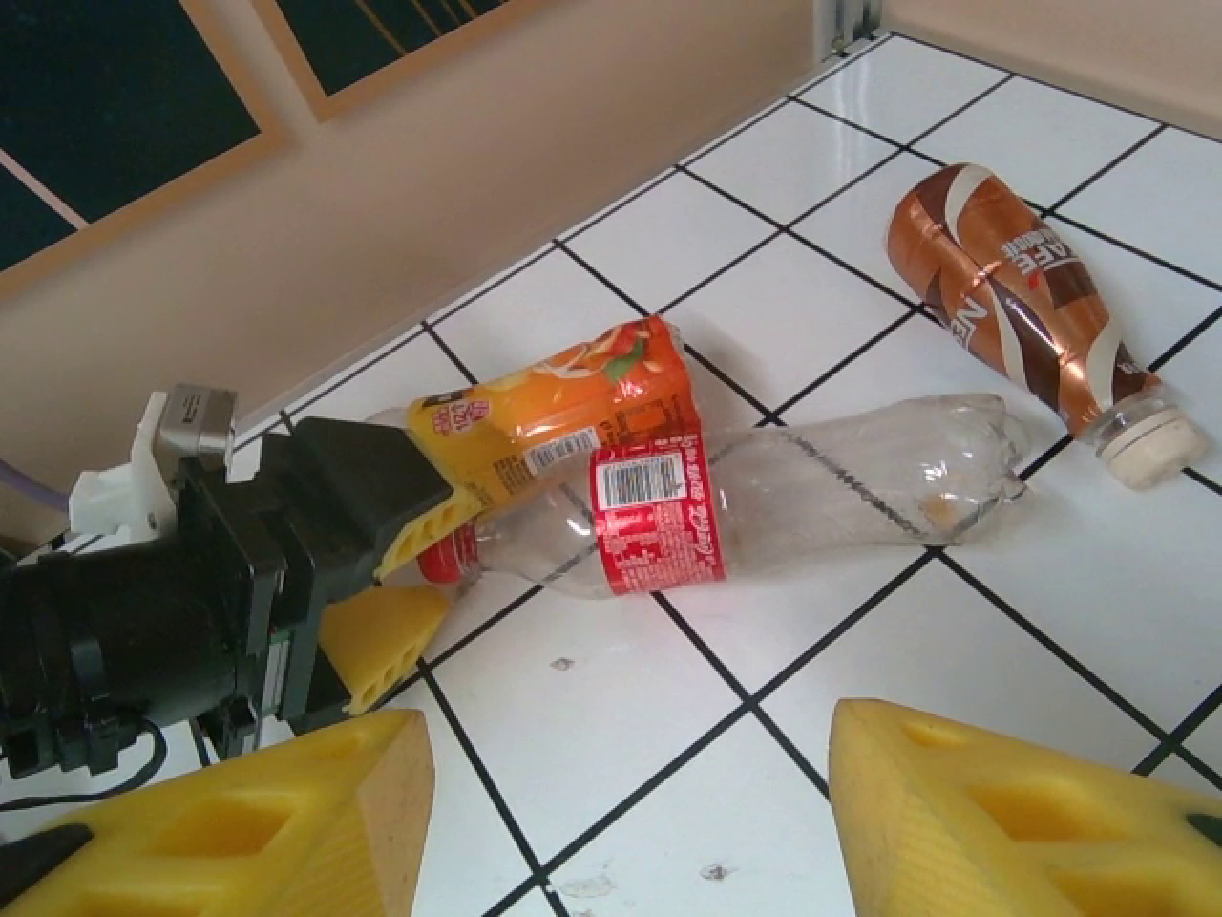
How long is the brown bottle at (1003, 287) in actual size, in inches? 6.5 in
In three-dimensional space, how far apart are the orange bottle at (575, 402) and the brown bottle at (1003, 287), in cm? 18.9 cm
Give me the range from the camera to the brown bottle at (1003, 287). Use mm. 319 mm
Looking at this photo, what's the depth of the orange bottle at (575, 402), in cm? 32.3 cm
